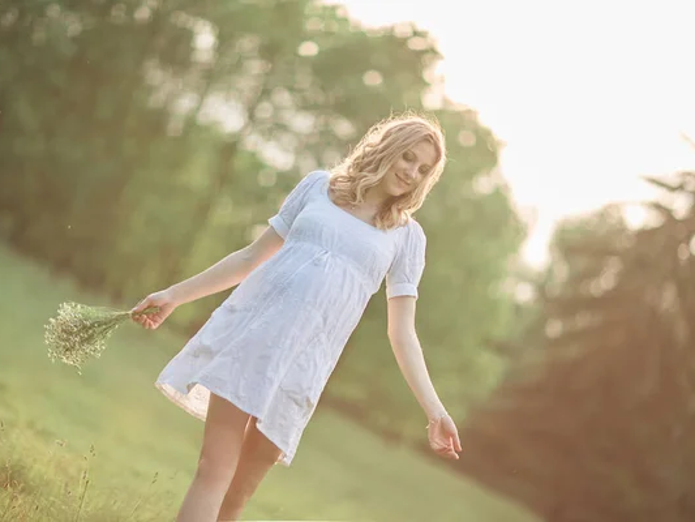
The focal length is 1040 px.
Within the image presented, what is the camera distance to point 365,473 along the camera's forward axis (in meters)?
18.9

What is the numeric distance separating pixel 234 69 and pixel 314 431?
7.64 metres

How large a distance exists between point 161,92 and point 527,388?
9.89m

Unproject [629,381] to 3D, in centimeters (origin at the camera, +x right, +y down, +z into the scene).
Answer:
(525, 225, 1935)

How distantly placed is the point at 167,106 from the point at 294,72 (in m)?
2.75

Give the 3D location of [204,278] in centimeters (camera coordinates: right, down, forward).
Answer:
(-46, 6, 334)

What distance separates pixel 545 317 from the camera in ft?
76.2

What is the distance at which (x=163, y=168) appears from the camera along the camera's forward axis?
21.3 metres

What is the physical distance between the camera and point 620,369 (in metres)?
19.4

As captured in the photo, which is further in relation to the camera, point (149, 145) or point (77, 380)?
point (149, 145)

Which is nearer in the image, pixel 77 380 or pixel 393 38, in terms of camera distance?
pixel 77 380

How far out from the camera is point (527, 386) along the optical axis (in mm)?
22007

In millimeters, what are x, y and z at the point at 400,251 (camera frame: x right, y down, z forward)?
(178, -32, 3448)

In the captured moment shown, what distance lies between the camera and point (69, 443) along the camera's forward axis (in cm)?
957

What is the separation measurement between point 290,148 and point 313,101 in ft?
3.39

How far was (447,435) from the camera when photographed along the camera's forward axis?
3.36 metres

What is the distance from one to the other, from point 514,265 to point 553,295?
17.6 ft

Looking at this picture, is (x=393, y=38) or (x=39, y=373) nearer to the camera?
(x=39, y=373)

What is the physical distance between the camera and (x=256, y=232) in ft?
67.2

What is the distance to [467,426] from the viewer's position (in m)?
23.8

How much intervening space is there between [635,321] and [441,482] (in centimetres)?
536
